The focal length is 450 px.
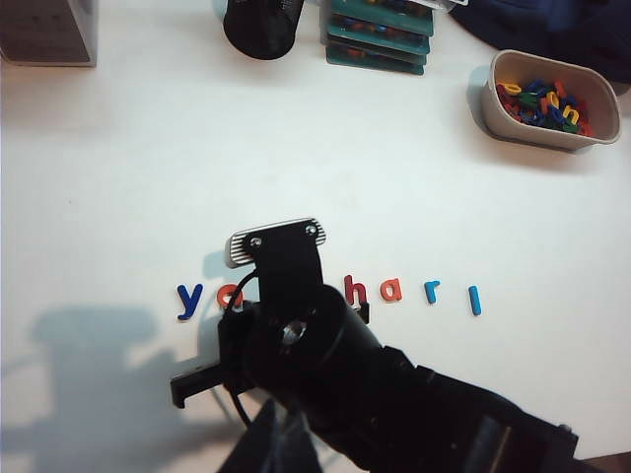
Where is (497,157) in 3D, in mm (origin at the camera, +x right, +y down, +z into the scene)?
(219, -102, 566)

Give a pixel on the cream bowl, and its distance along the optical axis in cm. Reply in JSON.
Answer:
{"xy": [493, 108], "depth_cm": 54.5}

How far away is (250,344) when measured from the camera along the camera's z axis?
24.9 centimetres

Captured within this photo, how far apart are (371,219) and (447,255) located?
95 mm

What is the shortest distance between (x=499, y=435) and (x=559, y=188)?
456 millimetres

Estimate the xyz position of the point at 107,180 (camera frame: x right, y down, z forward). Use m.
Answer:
(-0.208, -0.055, 0.432)

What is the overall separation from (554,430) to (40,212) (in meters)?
0.429

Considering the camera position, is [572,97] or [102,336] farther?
[572,97]

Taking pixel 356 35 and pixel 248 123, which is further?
pixel 356 35

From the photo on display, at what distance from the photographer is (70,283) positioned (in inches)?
15.54

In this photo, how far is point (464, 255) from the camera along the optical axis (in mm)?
507

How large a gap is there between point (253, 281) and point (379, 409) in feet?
0.780

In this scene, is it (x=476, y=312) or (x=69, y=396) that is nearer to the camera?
(x=69, y=396)

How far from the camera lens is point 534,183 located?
22.37 inches

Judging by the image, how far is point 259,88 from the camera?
51.0 cm

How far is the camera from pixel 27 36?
41.0cm

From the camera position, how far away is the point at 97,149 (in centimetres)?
44.0

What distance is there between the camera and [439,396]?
23.2 centimetres
